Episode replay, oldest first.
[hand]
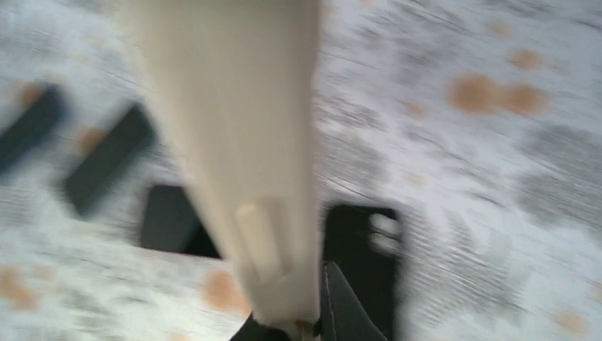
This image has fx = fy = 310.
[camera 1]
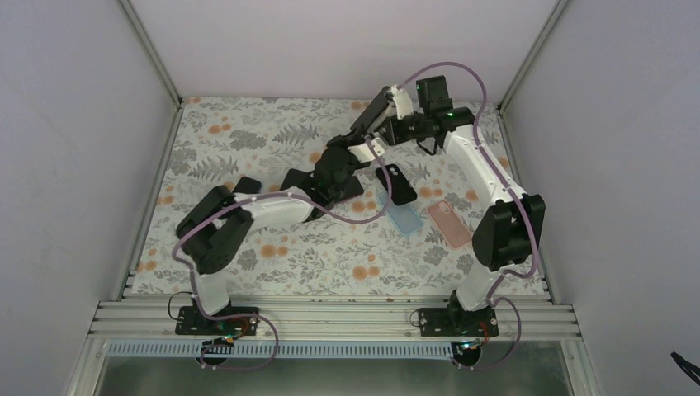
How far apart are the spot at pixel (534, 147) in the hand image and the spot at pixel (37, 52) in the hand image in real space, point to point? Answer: Around 636mm
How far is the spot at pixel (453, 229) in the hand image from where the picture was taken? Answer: Around 264mm
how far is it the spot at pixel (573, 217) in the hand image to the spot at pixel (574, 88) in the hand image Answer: Around 112mm
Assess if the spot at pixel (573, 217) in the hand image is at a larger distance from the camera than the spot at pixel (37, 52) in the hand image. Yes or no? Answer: No
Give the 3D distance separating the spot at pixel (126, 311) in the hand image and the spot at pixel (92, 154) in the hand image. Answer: Around 193mm
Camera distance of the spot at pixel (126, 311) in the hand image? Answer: Around 328mm
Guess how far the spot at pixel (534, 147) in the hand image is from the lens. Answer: Around 260mm
